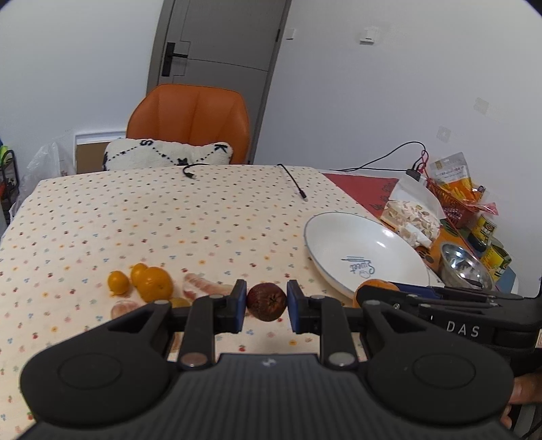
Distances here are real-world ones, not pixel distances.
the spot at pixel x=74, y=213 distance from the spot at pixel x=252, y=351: 13.6 inches
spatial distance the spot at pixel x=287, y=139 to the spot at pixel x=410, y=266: 55.7 inches
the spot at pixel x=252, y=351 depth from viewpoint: 8.8 inches
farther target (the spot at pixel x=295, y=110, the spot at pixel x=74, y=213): The spot at pixel x=295, y=110
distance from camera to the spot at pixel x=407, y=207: 19.5 inches
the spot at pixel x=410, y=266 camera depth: 14.2 inches
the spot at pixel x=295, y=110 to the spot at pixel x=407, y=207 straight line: 48.7 inches
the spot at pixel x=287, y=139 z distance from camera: 63.6 inches
